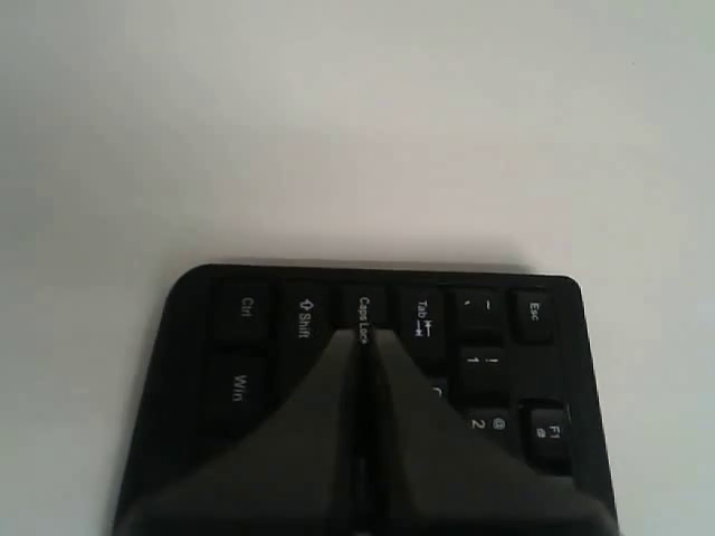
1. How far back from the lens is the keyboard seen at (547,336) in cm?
18.1
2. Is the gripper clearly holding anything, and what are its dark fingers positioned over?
It isn't clearly holding anything; its fingers are over a black keyboard.
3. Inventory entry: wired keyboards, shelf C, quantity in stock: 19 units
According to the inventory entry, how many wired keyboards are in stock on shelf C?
There are 19 units in stock.
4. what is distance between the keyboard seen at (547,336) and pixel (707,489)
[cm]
7.7
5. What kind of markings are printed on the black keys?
White letters, numbers and symbols
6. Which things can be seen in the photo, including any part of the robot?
Keyboard, white surface, gripper fingers
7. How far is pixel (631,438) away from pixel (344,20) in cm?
20.0
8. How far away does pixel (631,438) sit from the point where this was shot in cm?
19.1
